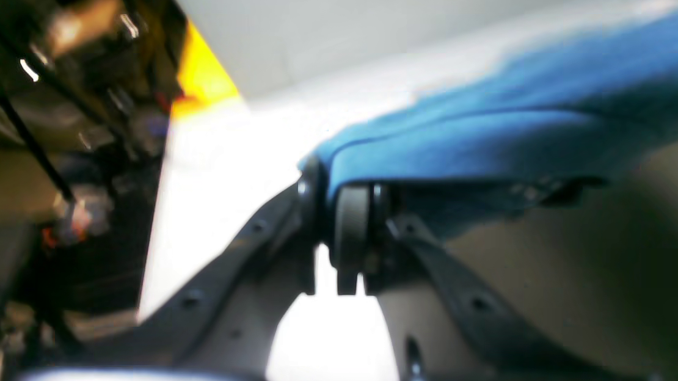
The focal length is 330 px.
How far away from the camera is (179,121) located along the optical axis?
661mm

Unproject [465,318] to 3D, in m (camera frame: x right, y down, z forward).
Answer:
(0.023, 0.023, 0.059)

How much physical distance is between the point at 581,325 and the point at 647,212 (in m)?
0.147

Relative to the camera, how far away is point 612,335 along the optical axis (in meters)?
0.315

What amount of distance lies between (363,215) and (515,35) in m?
0.574

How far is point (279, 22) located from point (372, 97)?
186 mm

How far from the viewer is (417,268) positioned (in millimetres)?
75

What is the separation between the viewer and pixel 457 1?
0.514 m

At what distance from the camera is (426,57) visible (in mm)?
562

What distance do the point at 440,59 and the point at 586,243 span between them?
34.8cm

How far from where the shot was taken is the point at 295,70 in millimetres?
592

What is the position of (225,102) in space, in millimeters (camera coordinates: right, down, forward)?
(-223, -171, 651)

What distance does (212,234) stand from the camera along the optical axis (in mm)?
493

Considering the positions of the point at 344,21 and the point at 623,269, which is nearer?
the point at 623,269

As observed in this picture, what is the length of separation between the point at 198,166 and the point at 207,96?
17.5 centimetres

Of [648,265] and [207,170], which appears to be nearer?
[648,265]

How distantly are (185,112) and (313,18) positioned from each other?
32.9cm

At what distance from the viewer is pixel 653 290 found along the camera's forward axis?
323mm

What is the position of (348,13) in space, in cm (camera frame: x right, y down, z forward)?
(1.4, -27.2, 51.6)

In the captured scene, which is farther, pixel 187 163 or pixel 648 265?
pixel 187 163

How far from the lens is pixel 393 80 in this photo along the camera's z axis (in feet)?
1.823
